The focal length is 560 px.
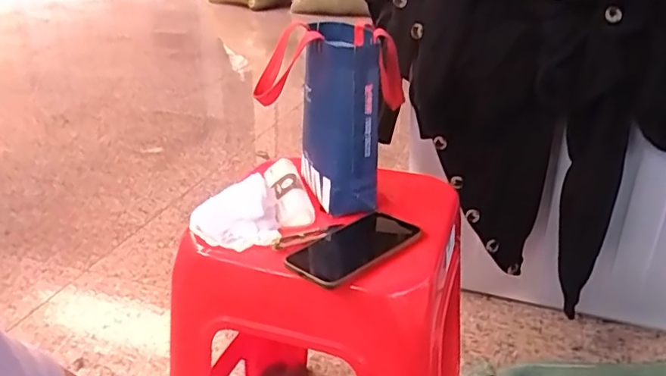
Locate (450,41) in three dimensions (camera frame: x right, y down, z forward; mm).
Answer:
(193, -240, 911)

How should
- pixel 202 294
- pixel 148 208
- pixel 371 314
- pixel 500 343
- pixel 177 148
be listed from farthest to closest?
pixel 177 148 → pixel 148 208 → pixel 500 343 → pixel 202 294 → pixel 371 314

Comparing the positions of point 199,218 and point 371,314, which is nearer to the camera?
point 371,314

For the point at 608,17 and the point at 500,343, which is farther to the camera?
the point at 500,343

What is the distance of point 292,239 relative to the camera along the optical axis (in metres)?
0.631

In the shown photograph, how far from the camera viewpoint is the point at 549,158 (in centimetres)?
106.0

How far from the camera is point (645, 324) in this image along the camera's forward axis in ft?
3.818

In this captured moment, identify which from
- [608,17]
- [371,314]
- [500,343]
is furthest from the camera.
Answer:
[500,343]

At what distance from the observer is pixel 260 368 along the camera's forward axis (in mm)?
1077

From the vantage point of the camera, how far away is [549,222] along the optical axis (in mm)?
1147

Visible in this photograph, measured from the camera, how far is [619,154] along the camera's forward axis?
3.163 ft

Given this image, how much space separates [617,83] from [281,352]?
30.03 inches

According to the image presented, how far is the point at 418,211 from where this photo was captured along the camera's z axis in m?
0.681

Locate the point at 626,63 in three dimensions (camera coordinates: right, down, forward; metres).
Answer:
(0.424, -0.180, 0.804)

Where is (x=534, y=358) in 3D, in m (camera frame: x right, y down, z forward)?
(0.403, 0.340, 1.111)

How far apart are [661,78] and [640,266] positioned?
0.437 metres

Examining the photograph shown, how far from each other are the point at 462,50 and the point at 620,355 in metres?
0.715

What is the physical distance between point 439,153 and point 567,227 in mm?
311

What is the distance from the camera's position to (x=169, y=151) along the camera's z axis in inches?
76.71

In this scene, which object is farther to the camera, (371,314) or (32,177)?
(32,177)

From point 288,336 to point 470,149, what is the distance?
670mm

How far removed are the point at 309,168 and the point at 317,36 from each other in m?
0.167

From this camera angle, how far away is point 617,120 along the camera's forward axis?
0.911 m
